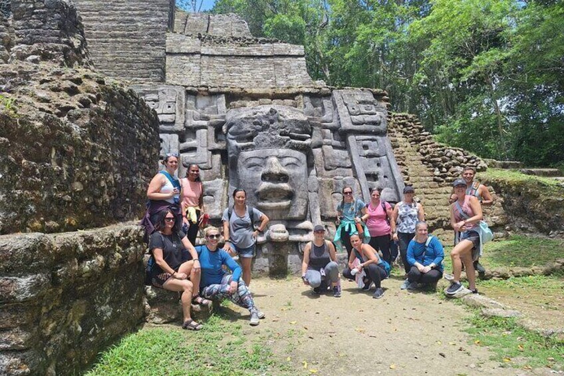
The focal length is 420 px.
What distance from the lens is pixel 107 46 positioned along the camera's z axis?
1479 centimetres

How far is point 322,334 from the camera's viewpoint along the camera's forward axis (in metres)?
4.04

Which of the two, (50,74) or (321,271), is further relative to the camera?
(321,271)

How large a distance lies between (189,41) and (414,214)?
46.0 ft

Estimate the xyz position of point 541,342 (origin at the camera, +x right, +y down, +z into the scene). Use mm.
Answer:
(2262, 1348, 3639)

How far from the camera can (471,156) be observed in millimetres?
10461

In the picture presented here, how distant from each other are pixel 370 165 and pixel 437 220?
80.8 inches

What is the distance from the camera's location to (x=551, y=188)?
355 inches

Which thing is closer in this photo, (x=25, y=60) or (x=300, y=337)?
(x=300, y=337)

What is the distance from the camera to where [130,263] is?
379 centimetres

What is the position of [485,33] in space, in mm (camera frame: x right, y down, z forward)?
(7683, -5816, 15703)

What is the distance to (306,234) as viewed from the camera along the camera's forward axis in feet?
22.9

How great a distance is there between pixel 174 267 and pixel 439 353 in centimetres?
255

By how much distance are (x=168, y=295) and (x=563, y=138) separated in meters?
13.8

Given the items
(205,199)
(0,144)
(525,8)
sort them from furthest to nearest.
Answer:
1. (525,8)
2. (205,199)
3. (0,144)

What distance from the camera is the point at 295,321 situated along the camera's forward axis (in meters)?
4.45

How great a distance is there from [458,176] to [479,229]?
5.08 meters

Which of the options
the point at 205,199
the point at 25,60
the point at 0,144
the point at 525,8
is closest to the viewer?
the point at 0,144

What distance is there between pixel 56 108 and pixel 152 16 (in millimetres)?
14023

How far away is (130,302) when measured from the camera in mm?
3816

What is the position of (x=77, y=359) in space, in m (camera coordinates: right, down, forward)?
(-1.44, 1.21, 2.93)

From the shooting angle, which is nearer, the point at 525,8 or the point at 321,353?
the point at 321,353

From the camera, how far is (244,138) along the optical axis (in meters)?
7.52
